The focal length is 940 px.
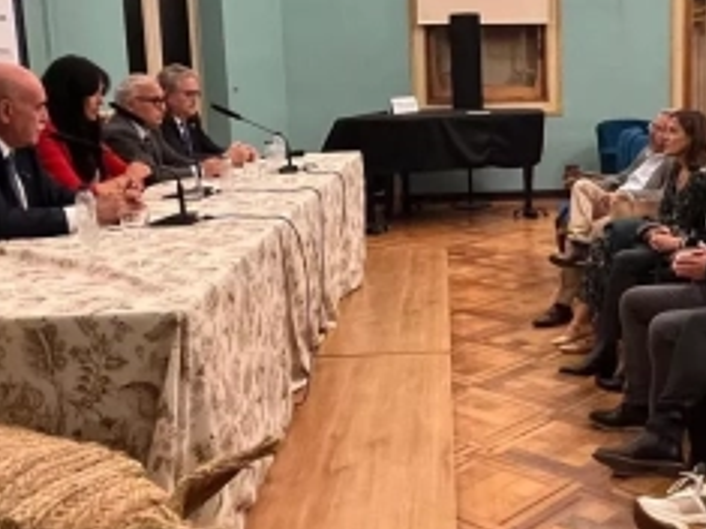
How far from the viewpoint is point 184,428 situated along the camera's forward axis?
5.80 ft

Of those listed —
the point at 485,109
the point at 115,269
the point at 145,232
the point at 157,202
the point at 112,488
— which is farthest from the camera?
the point at 485,109

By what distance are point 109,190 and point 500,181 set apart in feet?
16.5

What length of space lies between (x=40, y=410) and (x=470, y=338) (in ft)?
8.28

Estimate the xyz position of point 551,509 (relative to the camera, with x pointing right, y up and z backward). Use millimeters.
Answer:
(542, -660, -2493)

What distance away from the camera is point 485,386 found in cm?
347

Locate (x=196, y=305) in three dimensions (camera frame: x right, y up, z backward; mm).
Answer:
(-265, -70, -1752)

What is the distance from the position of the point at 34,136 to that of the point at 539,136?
459 cm

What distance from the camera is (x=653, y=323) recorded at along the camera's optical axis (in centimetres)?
261

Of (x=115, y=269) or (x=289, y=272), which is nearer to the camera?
(x=115, y=269)

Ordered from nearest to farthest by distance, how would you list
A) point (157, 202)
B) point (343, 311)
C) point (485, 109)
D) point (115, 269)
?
point (115, 269) → point (157, 202) → point (343, 311) → point (485, 109)

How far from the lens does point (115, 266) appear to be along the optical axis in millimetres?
2130

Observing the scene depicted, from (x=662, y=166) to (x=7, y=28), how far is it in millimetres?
3206

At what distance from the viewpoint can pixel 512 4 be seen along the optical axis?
7162 millimetres

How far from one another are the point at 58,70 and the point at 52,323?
211cm

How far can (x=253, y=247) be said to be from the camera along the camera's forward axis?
7.73 feet

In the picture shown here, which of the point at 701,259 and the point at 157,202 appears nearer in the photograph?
the point at 701,259

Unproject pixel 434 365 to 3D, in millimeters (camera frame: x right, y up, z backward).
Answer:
(296, -347, -3259)

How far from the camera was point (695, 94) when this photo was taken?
24.0ft

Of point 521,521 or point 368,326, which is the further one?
point 368,326

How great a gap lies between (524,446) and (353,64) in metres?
4.97

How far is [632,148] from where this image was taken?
5.71 metres

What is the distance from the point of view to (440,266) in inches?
192
